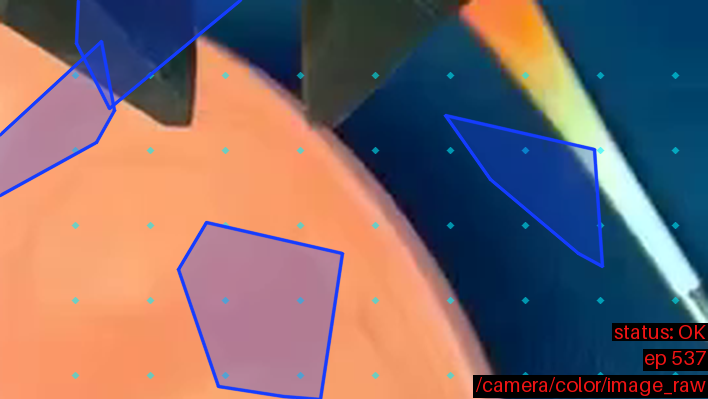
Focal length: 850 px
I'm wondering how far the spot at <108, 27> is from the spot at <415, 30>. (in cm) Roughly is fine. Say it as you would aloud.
Three centimetres.
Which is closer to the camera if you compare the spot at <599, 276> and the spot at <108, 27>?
The spot at <108, 27>.
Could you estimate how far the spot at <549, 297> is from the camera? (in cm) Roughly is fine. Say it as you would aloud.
Seventeen centimetres.
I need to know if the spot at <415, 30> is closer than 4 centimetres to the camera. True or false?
False.
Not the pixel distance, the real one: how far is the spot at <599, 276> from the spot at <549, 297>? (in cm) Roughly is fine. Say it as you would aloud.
One centimetre.
